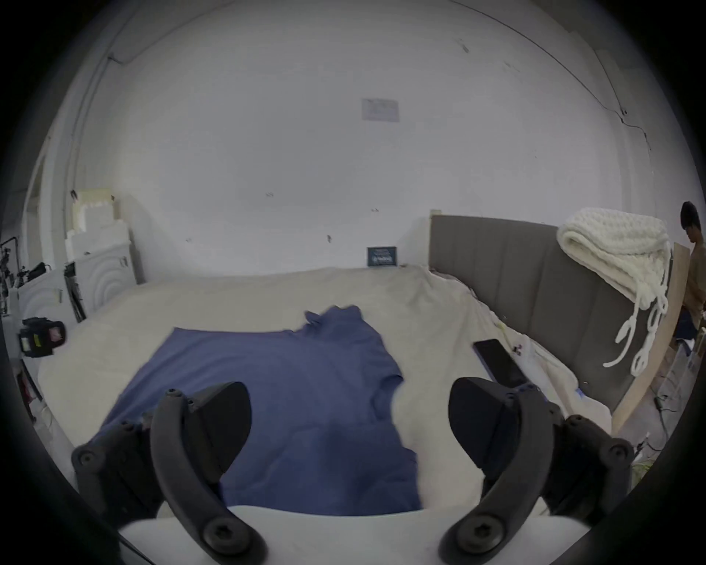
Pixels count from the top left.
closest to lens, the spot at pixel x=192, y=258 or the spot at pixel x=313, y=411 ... the spot at pixel x=313, y=411
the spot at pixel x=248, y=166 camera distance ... 40.0 inches
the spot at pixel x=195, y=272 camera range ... 46.8 inches
